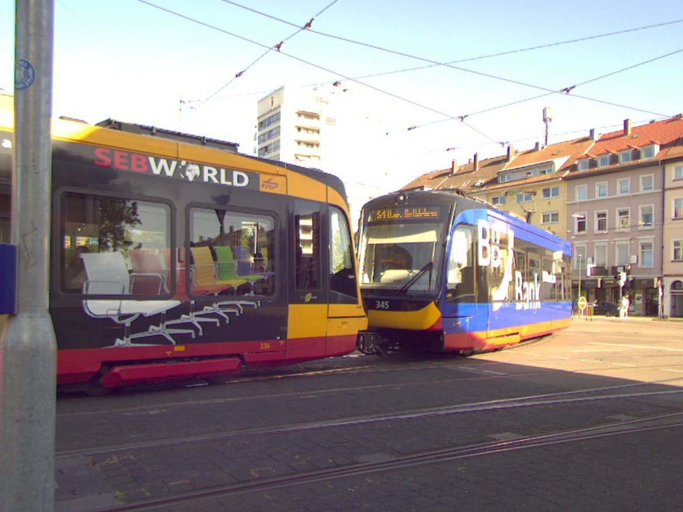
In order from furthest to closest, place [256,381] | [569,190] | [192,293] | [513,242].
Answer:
[569,190] → [513,242] → [256,381] → [192,293]

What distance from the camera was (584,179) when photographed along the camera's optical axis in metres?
65.0

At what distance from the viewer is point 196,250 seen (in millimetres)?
7687

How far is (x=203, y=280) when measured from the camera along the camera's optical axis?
7.74 meters

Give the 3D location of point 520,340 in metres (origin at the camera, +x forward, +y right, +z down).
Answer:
(16.72, 4.99, 2.30)

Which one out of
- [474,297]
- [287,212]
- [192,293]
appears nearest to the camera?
[192,293]

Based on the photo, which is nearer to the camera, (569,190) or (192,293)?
(192,293)

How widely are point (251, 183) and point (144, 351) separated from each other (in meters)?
2.81

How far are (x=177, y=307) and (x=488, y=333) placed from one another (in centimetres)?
770

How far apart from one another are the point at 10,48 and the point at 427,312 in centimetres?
992

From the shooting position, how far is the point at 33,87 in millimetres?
1689

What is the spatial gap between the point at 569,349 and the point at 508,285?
2.02m

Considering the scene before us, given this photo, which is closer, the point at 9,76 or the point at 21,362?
the point at 9,76

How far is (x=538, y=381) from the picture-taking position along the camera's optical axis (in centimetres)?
901

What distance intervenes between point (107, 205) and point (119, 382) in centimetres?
308

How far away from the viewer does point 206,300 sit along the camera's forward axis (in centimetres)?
772

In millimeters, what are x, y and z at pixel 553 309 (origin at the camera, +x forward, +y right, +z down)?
(19572, 6827, 1713)

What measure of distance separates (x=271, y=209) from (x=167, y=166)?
1833mm

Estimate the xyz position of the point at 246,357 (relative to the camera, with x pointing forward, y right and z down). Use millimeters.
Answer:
(8178, -1394, 1421)

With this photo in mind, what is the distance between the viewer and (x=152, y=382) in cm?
744

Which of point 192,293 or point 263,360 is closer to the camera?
point 192,293

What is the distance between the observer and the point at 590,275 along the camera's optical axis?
62233 millimetres

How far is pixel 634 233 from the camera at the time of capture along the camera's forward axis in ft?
199
